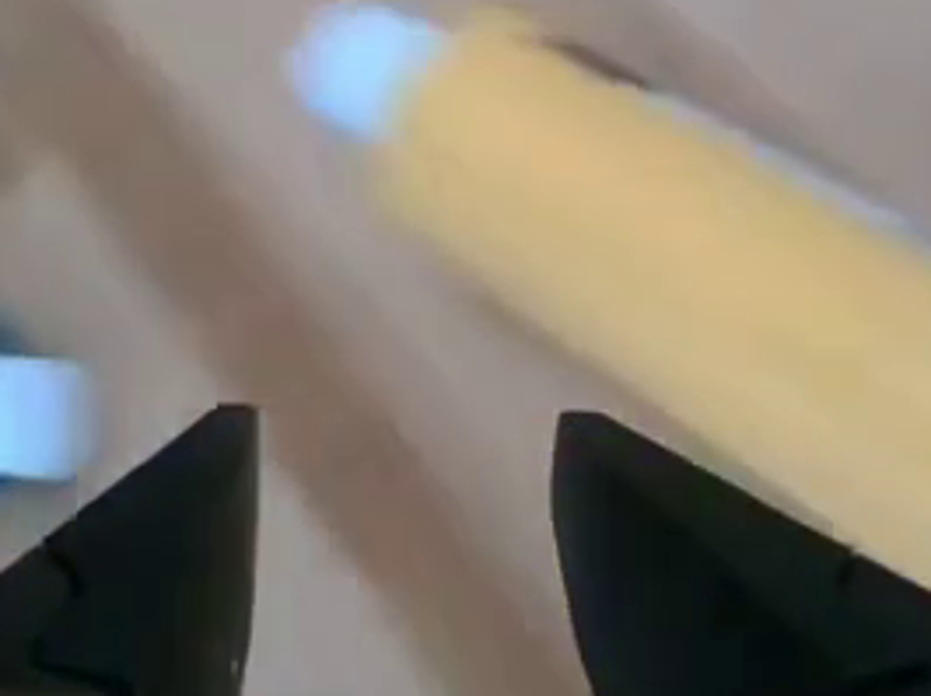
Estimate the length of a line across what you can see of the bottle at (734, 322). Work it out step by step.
Physical size ≈ 4.7 cm
Opposite edges: (682, 424), (811, 175)
Apparent size = sqrt((811 - 682)^2 + (424 - 175)^2) = 280 px
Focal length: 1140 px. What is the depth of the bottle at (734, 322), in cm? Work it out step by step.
Distance from the camera = focal length * physical size / apparent size = 1140 * 4.7 / 280 = 19.1 cm
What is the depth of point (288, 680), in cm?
24.8
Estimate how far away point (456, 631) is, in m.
0.234
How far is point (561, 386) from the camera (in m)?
0.235
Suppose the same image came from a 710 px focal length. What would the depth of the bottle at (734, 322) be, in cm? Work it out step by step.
Distance from the camera = focal length * physical size / apparent size = 710 * 4.7 / 280 = 11.9 cm
